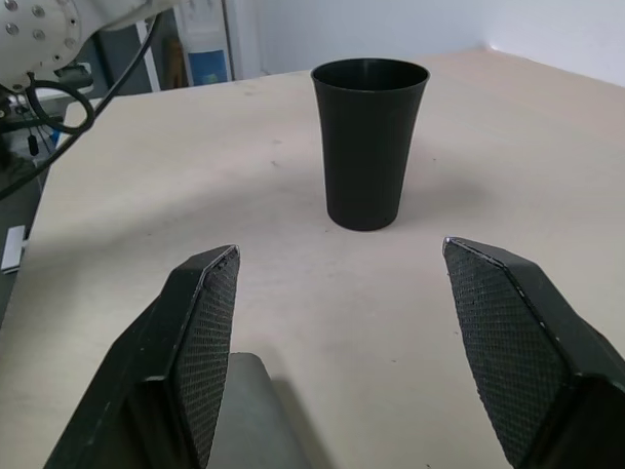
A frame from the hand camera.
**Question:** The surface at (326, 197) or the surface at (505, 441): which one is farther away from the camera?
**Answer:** The surface at (326, 197).

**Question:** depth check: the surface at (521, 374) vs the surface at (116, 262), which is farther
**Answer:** The surface at (116, 262).

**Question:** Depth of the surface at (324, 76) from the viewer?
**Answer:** 294 mm.

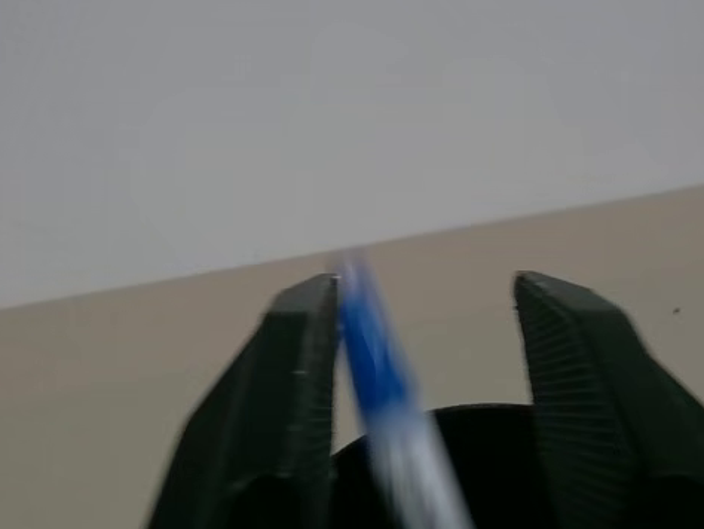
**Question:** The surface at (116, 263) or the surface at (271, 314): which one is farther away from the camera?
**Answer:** The surface at (116, 263).

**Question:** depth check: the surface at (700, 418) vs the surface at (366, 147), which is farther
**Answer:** The surface at (366, 147).

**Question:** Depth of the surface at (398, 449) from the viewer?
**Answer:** 113 mm.

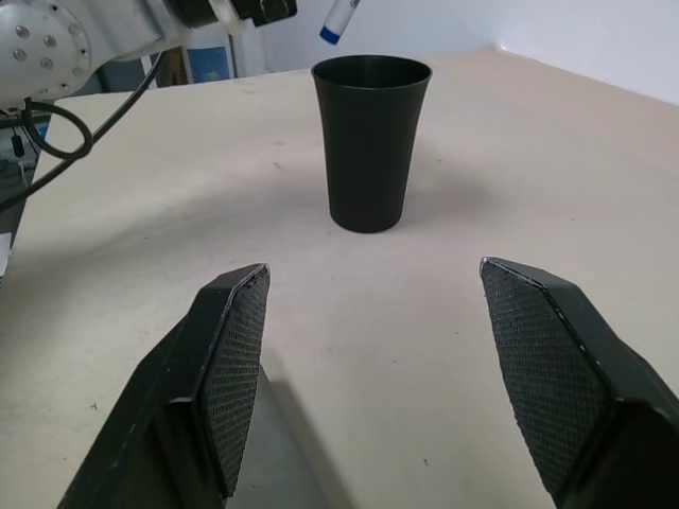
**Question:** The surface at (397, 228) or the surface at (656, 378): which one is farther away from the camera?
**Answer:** The surface at (397, 228).

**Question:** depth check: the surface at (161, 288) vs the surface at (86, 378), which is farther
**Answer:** The surface at (161, 288).

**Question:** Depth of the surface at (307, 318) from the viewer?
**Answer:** 253 mm.

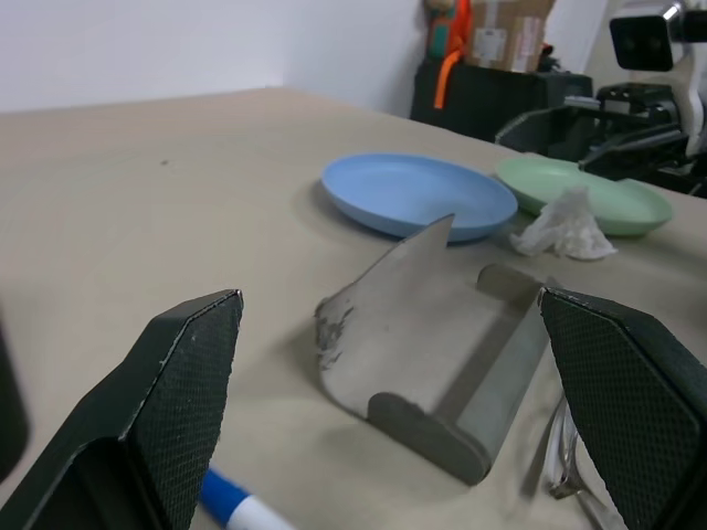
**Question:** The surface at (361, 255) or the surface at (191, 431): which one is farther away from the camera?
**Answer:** The surface at (361, 255).

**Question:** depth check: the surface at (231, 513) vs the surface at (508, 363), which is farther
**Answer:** The surface at (508, 363).

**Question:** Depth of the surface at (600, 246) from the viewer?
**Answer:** 341 mm.

